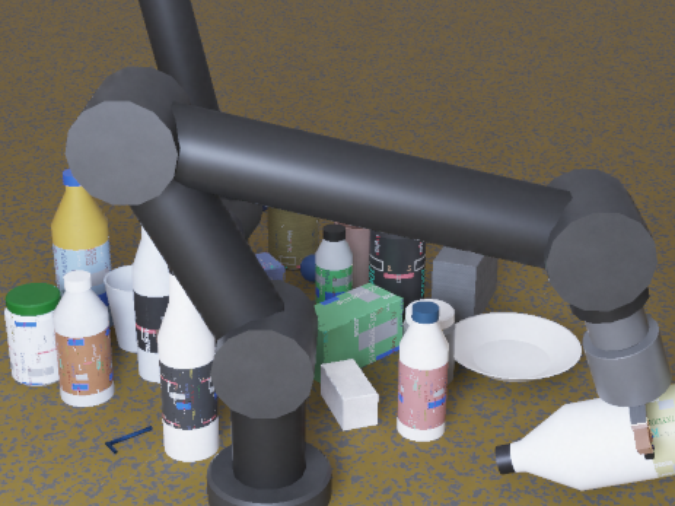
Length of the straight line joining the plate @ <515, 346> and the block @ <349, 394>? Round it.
approximately 0.3 metres

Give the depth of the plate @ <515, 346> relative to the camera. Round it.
approximately 1.5 metres

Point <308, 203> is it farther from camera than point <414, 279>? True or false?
false

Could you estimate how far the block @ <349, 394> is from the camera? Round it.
approximately 1.4 metres

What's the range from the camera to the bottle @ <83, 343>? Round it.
approximately 1.4 metres

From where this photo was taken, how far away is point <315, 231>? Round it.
approximately 1.7 metres

